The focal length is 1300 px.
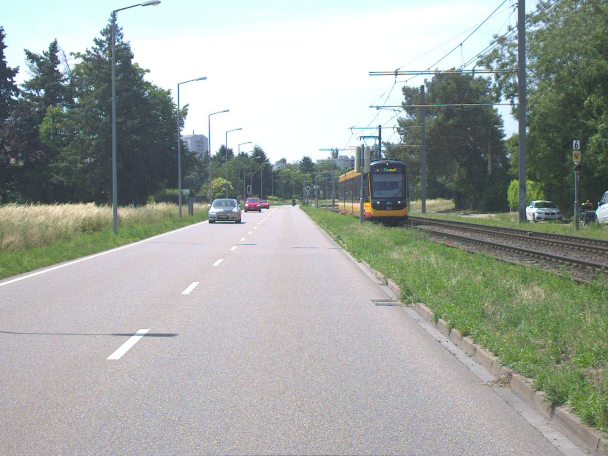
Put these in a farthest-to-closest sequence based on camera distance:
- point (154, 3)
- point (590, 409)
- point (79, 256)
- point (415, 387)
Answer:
point (154, 3), point (79, 256), point (415, 387), point (590, 409)

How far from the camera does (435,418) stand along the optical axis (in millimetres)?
9187

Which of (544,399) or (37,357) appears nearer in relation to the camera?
(544,399)

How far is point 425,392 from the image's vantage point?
10512mm

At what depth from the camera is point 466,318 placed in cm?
1481

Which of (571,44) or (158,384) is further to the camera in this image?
(571,44)

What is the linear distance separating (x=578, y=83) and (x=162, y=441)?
7161 centimetres

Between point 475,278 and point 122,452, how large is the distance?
12.1 m

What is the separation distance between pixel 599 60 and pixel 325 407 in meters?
61.3

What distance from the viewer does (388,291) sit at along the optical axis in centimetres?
2198

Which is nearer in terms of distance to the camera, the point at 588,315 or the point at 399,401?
the point at 399,401

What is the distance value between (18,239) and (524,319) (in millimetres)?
21801

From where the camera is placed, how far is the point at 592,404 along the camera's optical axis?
28.3ft

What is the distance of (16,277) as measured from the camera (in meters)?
24.8

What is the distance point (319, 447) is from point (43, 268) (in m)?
20.4

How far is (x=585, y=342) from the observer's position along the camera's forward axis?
10870 millimetres

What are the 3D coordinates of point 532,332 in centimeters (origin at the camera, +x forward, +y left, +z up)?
(1173, -206, -93)

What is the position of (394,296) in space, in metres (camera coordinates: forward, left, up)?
(20.73, -1.44, -1.08)

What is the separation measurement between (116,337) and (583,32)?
193 feet

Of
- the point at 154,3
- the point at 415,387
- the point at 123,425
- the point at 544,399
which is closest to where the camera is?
the point at 123,425

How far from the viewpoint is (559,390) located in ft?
29.6

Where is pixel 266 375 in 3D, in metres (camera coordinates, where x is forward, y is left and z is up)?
(11.33, 0.33, -1.28)

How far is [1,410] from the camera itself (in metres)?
9.36
